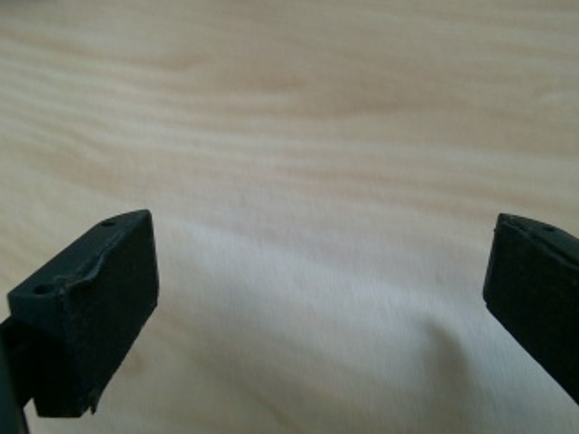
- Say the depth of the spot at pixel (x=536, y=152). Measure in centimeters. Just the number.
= 15.0
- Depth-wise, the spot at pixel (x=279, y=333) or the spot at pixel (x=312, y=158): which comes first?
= spot at pixel (x=279, y=333)
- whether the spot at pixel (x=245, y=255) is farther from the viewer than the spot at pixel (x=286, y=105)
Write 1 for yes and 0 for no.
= 0
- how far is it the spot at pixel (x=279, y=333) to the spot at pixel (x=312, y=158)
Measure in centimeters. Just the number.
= 6.9
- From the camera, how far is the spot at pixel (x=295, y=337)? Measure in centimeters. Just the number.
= 11.6
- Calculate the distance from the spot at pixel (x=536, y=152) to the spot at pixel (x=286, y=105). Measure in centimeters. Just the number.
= 10.1
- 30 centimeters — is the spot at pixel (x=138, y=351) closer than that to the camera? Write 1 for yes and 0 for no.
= 1
